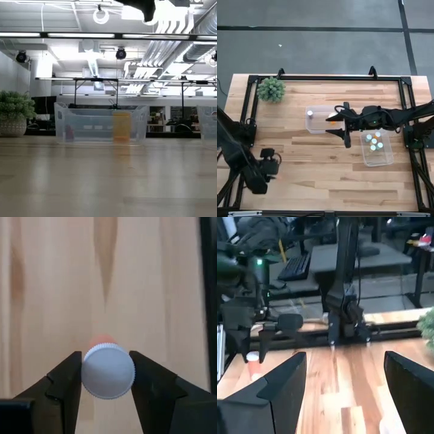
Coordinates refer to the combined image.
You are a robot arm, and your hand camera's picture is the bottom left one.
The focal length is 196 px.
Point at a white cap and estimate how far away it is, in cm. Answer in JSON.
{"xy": [106, 370], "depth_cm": 9.3}
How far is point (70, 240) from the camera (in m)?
0.222
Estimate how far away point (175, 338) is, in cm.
23.2
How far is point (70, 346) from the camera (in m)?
0.215
